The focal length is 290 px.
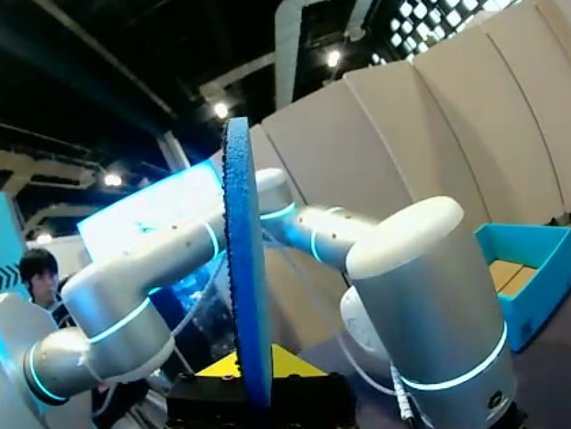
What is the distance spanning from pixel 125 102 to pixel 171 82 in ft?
2.75

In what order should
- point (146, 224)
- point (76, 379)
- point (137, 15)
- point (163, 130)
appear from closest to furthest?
point (76, 379) < point (146, 224) < point (137, 15) < point (163, 130)

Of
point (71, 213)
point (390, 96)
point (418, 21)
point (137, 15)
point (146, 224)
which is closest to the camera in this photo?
point (146, 224)

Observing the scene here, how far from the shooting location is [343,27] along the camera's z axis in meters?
4.42

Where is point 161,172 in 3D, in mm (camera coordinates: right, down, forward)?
(-2556, -917, 5512)

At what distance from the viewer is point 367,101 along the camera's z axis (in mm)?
1824

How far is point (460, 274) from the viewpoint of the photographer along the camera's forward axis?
0.14 meters

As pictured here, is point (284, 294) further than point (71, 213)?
No

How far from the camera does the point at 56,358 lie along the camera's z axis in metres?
0.29

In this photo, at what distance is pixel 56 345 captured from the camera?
308 mm

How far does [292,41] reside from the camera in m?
4.33

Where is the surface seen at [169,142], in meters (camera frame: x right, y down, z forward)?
(-2.248, -1.458, 5.186)

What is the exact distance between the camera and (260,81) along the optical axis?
5126 millimetres

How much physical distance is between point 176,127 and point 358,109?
177.73 inches

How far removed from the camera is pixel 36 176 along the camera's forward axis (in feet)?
11.23

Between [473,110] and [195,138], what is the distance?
16.420ft

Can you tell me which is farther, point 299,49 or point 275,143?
point 299,49

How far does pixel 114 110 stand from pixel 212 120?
2.10 metres

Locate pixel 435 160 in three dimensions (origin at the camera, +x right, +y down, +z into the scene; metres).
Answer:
(1.129, -0.426, 1.920)

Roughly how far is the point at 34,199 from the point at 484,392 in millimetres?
5820

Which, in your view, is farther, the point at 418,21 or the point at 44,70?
the point at 418,21

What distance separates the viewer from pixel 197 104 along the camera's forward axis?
5107mm

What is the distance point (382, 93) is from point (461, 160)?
855 mm
